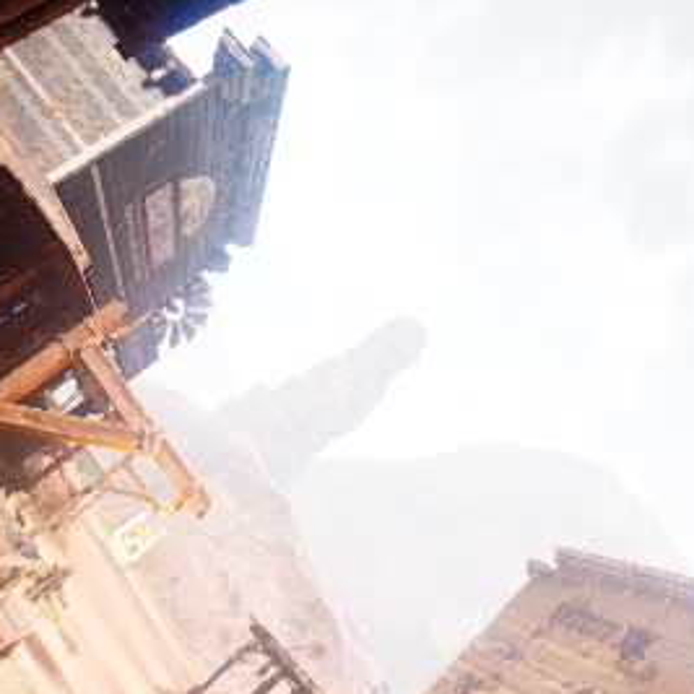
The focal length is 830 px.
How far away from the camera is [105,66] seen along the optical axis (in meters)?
12.9

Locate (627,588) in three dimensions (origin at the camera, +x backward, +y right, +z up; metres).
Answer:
(-27.00, 7.86, -6.46)

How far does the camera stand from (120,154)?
1318 centimetres

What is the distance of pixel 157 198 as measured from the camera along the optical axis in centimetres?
1598

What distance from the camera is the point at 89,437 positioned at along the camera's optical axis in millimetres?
5782

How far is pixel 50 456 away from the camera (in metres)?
28.4

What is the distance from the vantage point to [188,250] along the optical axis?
20338 millimetres

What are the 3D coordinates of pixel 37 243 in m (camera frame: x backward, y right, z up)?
(-10.07, -3.90, 1.33)

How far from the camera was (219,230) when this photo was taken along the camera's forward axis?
20.7m

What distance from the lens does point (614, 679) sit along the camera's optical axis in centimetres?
2411

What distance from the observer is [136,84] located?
12936 mm

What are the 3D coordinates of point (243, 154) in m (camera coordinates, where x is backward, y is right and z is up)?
(-17.27, -2.27, 4.19)
